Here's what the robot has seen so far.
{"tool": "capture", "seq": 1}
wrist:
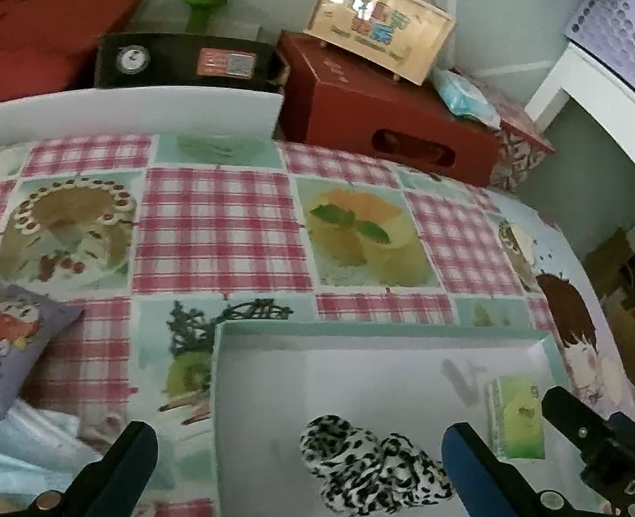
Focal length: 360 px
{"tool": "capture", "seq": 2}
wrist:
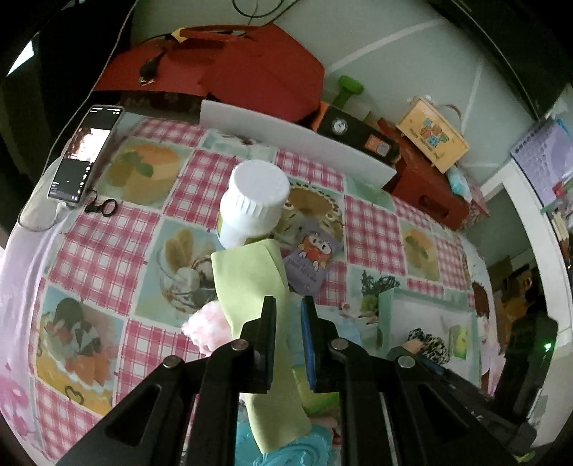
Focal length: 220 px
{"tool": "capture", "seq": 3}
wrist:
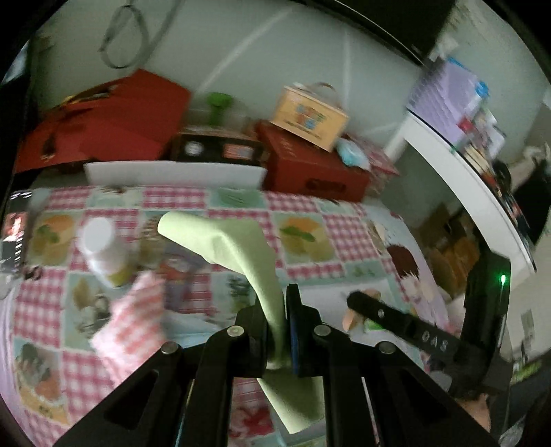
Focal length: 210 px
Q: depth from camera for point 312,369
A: about 2.7 inches
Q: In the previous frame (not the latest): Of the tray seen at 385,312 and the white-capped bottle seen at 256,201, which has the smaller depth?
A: the white-capped bottle
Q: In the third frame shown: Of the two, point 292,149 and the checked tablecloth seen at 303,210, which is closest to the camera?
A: the checked tablecloth seen at 303,210
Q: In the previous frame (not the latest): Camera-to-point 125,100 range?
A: about 14.2 inches
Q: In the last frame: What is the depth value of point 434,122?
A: about 20.3 inches
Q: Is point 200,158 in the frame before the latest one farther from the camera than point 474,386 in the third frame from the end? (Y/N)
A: Y
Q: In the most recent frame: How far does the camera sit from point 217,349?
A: about 2.8 inches
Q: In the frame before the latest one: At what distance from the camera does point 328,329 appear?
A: about 3.6 inches
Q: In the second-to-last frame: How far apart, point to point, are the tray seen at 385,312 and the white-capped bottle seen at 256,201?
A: about 8.3 inches
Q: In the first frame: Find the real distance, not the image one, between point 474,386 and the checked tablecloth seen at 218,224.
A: about 9.0 inches
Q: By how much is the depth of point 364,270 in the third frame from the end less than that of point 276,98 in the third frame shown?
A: 11.8 inches
